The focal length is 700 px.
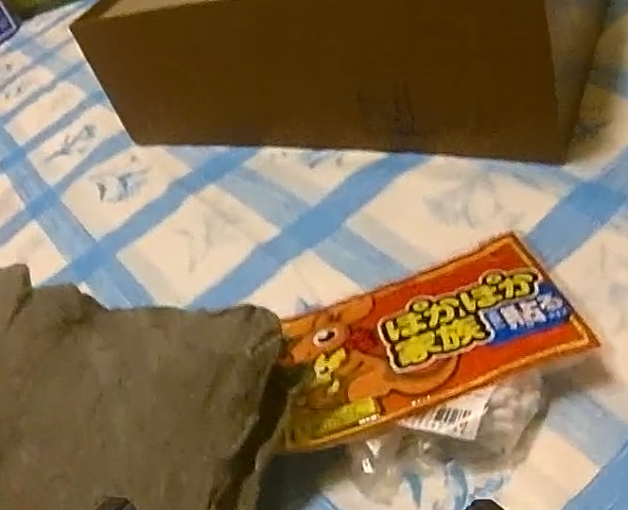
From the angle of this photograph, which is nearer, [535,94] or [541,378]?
[541,378]

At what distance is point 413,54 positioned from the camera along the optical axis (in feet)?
1.257

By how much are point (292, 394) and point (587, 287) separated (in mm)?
151

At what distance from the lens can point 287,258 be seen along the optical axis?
15.99 inches

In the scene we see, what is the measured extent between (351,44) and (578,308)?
0.638ft

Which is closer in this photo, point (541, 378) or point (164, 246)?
point (541, 378)

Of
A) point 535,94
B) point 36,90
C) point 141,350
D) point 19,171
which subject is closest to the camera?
point 141,350

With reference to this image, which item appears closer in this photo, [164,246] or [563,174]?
[563,174]

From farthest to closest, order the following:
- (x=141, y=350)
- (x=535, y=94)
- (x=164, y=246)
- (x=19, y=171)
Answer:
(x=19, y=171), (x=164, y=246), (x=535, y=94), (x=141, y=350)

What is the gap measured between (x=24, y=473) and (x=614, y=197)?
330 millimetres

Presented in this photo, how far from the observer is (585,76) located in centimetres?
43.4

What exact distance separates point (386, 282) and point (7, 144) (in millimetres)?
477

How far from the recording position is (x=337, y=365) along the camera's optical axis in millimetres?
317

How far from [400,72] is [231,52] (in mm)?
115

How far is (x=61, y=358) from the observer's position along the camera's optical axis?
12.99 inches

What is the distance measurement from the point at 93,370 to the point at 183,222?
16.5 cm

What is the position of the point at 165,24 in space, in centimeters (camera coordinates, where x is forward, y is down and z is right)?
(44.6, -15.5, -9.7)

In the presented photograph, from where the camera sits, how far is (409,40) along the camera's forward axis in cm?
37.6

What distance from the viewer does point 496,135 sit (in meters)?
0.399

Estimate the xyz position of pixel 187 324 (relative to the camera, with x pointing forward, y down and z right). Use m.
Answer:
(0.308, 0.030, -0.056)

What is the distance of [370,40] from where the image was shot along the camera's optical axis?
38.8 cm

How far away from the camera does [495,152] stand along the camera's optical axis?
408 millimetres

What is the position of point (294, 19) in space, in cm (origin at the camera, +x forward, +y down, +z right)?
(40.0, -13.9, -1.1)
